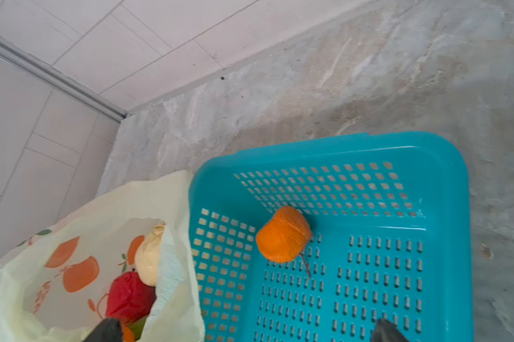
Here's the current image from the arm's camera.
> distance camera the orange round fruit
Use centimetres. A rough figure will do.
32
> From the tips of the fingers, how far forward along the approach axis is the basket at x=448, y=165, in centimetres? A rough figure will do.
11
> How big is the sideways gap from the hand to the basket, and which way, in centimetres? A rough figure will do.
13 right
